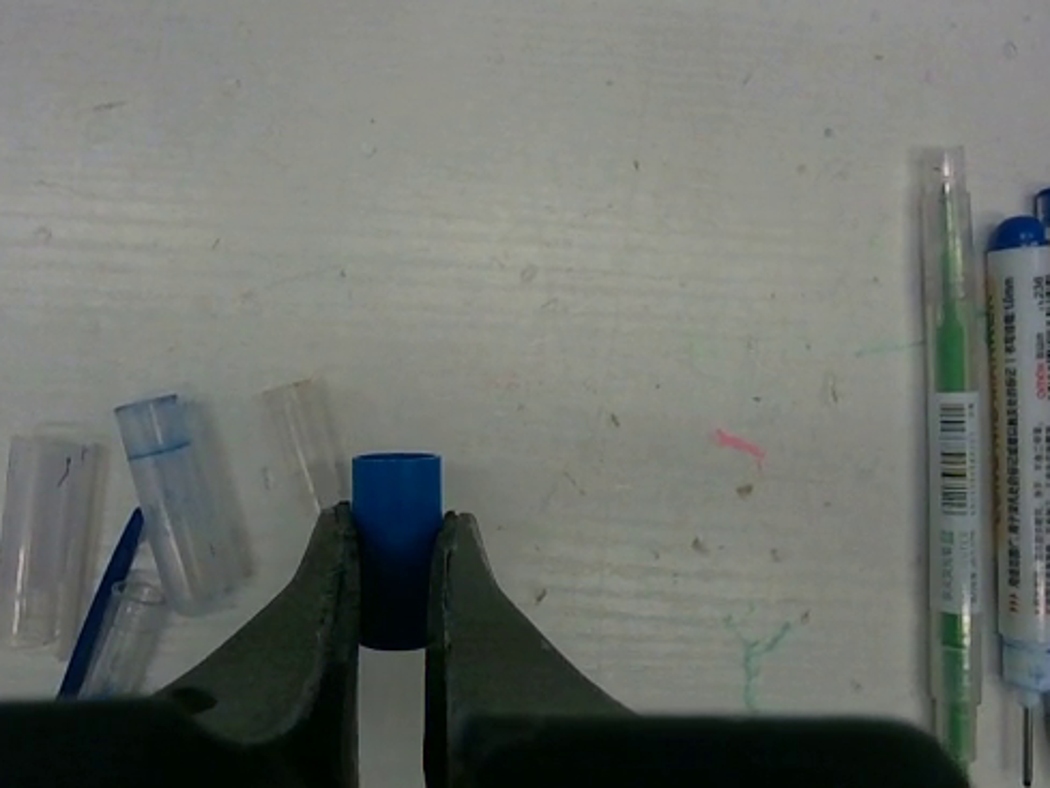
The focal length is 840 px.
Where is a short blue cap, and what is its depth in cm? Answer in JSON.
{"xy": [396, 499], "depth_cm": 13.2}
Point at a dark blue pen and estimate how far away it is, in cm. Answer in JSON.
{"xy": [127, 542], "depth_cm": 16.5}
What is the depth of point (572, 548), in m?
0.177
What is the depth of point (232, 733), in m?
0.064
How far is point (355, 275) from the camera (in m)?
0.171
